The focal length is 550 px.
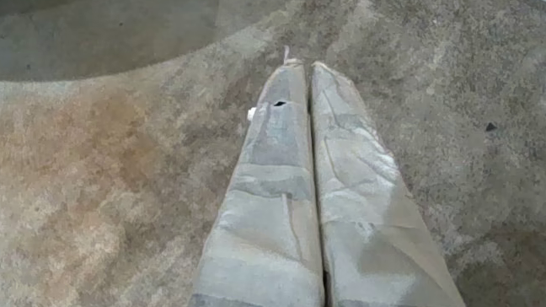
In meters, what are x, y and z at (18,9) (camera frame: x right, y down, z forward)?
(-0.367, -0.207, 0.756)

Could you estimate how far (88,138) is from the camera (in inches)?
27.56

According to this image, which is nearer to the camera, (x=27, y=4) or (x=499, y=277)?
(x=499, y=277)

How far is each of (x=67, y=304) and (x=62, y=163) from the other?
0.173 meters

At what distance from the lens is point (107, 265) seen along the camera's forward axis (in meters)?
0.655

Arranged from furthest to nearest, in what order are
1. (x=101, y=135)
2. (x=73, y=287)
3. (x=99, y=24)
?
(x=99, y=24), (x=101, y=135), (x=73, y=287)

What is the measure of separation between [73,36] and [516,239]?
2.072 ft

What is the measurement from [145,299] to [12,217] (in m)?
0.199

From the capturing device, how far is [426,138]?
2.291ft

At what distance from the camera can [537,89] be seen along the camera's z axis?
2.350ft

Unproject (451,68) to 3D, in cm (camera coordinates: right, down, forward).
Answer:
(23.6, -11.3, 72.5)

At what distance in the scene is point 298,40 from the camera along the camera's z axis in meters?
0.738

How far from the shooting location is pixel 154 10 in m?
0.753

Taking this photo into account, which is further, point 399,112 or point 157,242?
point 399,112

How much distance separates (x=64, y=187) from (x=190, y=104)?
19.0 centimetres

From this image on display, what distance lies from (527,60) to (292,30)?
317 millimetres

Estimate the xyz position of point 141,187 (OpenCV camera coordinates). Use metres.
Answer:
(-0.166, 0.042, 0.681)

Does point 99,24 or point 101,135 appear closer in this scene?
point 101,135

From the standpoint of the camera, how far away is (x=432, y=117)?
70.6 cm

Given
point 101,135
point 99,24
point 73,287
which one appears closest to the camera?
point 73,287

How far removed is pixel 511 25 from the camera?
0.744 m

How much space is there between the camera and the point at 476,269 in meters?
0.653

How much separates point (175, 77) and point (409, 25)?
1.073 feet
